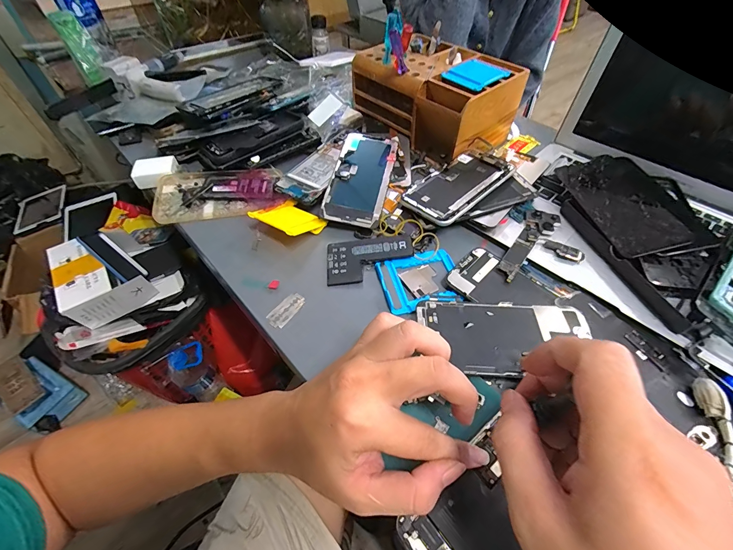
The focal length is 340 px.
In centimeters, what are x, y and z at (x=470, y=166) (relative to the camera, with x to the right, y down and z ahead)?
(13.5, -14.1, 43.6)

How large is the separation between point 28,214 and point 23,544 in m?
1.612

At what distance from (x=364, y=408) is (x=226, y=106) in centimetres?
49.4

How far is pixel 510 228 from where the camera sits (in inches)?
15.28

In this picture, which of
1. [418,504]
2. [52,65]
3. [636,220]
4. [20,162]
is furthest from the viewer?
[20,162]

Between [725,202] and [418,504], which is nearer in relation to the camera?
[418,504]

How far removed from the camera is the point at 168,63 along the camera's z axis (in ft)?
2.169

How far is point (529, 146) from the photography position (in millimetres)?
510

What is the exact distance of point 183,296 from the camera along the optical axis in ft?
2.563

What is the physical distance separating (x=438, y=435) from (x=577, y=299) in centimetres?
21.8

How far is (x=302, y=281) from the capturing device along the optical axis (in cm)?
36.0

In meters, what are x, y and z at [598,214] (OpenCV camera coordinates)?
(0.255, -0.066, 0.369)

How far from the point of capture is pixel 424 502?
193 mm

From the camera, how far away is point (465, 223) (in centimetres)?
39.7

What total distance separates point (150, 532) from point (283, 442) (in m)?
0.921

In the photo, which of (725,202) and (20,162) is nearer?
(725,202)

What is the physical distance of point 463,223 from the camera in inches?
15.66

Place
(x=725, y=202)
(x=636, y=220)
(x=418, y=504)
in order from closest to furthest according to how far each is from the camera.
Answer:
(x=418, y=504), (x=636, y=220), (x=725, y=202)

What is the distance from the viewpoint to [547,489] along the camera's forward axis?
0.487ft

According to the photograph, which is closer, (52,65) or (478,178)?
(478,178)

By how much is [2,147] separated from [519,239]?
2188 millimetres

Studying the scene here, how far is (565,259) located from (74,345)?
2.837 ft

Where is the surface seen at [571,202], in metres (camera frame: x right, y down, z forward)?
(0.240, -0.085, 0.392)
